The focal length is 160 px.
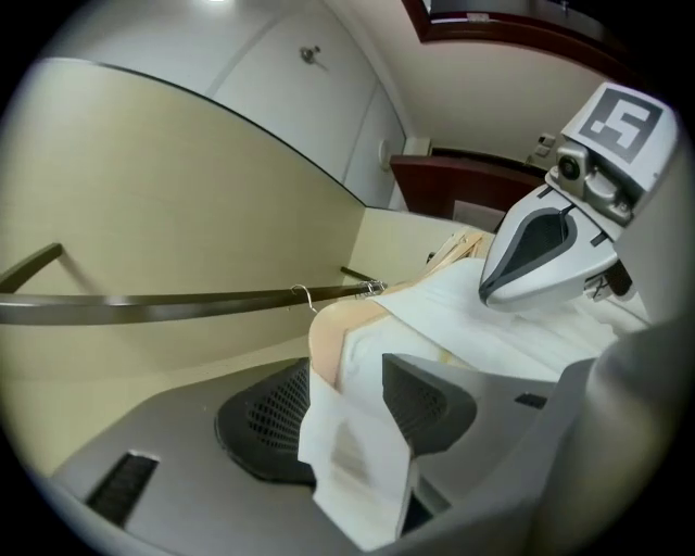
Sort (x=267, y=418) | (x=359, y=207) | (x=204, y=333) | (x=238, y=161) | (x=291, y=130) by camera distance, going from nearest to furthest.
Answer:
(x=267, y=418)
(x=238, y=161)
(x=204, y=333)
(x=291, y=130)
(x=359, y=207)

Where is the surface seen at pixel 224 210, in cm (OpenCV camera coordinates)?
(-23.7, -13.1, 26.6)

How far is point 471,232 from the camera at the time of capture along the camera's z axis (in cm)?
30.5

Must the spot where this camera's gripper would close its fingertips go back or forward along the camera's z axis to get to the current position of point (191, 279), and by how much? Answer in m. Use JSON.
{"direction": "forward", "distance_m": 0.144}

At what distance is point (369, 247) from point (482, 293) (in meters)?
0.543

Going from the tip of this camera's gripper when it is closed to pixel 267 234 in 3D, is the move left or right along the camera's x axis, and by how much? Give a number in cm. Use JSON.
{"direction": "left", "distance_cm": 19.2}

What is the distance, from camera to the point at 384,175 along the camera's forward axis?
3.076 feet

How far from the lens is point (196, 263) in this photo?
253mm

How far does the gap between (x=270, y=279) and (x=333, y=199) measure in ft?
1.023

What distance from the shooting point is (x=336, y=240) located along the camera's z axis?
22.47 inches

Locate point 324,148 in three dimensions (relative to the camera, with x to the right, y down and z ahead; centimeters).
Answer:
(-8.2, -49.9, 53.9)

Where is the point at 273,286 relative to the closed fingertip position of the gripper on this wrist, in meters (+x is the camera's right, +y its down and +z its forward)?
(-0.204, -0.028, 0.316)

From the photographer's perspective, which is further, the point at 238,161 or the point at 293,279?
the point at 293,279

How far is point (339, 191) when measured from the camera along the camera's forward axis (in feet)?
1.637

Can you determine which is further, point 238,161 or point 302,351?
point 302,351

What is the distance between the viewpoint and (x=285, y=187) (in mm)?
352

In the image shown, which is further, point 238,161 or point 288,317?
point 288,317

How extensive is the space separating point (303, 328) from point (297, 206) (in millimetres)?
424

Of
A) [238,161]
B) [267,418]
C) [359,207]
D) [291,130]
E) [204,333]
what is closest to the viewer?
[267,418]

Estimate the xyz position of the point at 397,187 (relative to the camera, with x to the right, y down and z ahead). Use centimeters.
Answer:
(38.5, -65.5, 108.3)

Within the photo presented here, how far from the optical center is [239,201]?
0.932 ft

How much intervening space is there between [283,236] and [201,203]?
205 mm

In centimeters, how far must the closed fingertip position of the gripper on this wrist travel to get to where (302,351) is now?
47.7

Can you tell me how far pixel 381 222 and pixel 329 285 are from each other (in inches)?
12.43

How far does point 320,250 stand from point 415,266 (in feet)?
1.070

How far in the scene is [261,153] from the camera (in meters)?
0.276

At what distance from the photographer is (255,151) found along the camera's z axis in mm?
265
